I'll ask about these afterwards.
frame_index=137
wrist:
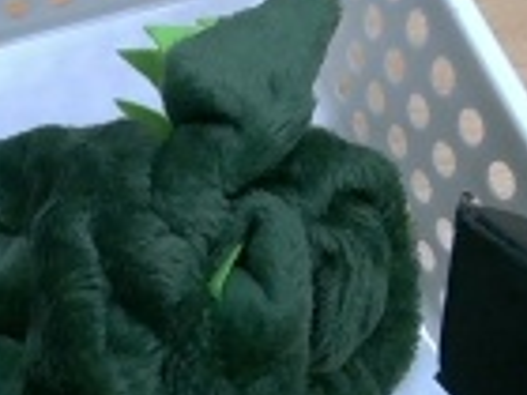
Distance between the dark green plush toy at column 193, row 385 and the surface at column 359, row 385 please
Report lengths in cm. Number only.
8.3
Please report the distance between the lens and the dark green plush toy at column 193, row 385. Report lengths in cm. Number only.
12.8
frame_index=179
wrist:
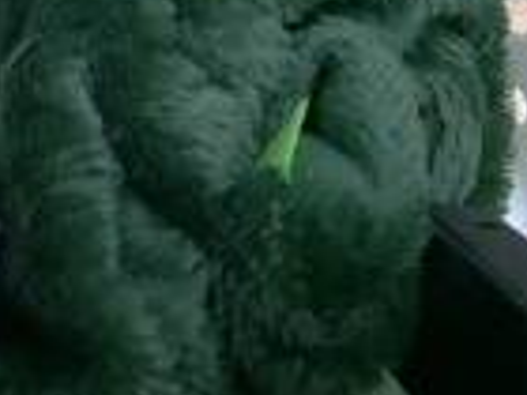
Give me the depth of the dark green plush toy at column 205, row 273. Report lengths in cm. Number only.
8.5
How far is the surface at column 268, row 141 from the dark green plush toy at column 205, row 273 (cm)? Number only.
2.0
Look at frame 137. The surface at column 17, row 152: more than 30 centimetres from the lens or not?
No
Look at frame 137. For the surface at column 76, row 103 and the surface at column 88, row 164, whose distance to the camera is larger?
surface at column 76, row 103
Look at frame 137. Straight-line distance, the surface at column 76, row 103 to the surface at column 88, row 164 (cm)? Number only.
10.6
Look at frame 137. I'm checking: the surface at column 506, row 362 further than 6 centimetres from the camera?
Yes
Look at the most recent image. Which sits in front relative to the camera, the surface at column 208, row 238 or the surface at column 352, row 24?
surface at column 208, row 238
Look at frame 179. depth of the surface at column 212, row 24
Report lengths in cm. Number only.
9.8
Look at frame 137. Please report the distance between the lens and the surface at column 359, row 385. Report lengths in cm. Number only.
20.3
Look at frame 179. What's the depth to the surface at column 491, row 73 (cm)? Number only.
15.7
